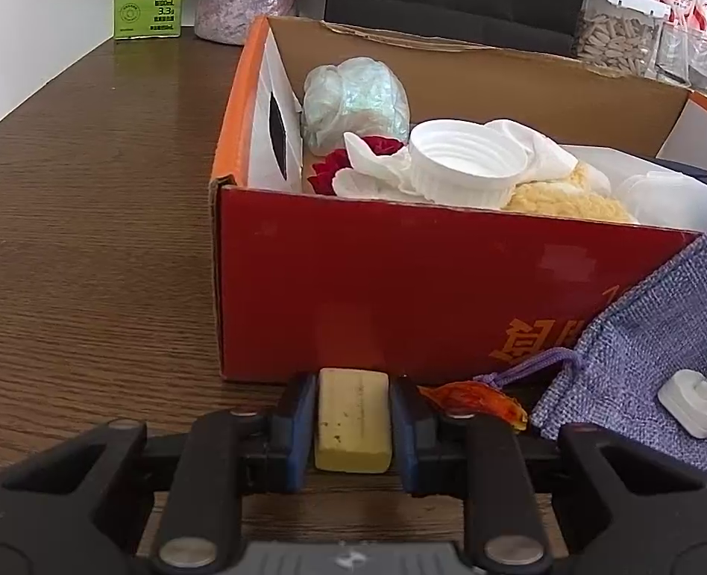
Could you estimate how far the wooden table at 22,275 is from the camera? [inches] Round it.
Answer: 8 inches
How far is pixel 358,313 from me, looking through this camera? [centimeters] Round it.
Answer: 16 centimeters
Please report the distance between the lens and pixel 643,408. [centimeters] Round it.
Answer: 17 centimeters
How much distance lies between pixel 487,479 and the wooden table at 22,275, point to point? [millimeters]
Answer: 202 millimeters
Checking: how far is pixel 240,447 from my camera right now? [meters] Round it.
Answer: 0.09 meters
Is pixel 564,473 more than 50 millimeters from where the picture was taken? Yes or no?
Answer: yes
